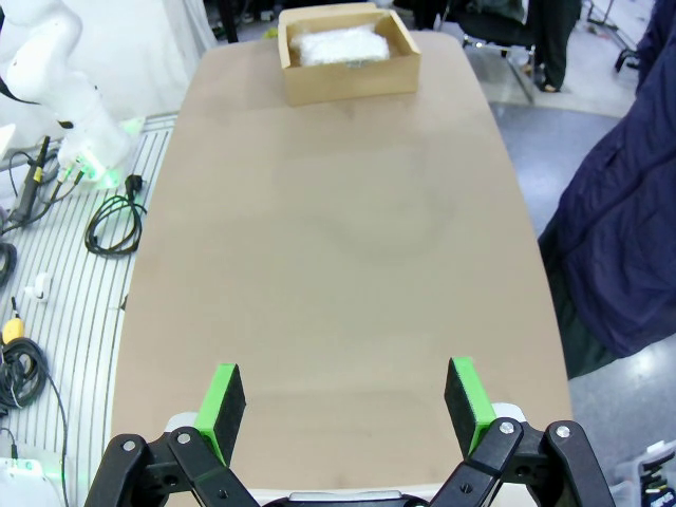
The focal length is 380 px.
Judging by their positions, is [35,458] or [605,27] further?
[605,27]

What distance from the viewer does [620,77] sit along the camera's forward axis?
2.176 meters

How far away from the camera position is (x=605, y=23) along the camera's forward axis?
8.435 feet

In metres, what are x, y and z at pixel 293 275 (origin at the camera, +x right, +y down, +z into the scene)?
(-0.059, 0.018, 0.506)

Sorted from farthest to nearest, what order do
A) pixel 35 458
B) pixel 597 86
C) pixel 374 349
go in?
pixel 597 86
pixel 35 458
pixel 374 349

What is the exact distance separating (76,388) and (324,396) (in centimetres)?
49.4

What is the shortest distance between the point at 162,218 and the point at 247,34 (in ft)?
7.680

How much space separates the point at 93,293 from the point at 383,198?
0.583 m

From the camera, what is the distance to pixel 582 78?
2.122 m

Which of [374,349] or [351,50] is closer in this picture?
[374,349]

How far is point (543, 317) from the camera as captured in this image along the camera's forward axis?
1.495 ft

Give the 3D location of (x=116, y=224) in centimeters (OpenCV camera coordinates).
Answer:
(-47.4, -7.9, 72.9)

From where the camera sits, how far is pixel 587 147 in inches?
70.87

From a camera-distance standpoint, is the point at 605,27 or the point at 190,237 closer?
the point at 190,237

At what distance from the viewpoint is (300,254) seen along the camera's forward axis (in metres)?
0.520

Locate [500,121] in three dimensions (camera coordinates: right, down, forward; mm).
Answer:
(877, -755, 1866)

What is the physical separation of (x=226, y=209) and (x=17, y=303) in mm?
593

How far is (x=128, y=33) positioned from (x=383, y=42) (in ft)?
4.998

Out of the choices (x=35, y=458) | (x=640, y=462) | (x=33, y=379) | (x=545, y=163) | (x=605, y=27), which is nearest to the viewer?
(x=35, y=458)

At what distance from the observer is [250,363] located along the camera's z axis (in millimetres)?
452

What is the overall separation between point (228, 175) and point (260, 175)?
0.178 ft

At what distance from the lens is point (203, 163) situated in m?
0.613

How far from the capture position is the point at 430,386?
1.405ft
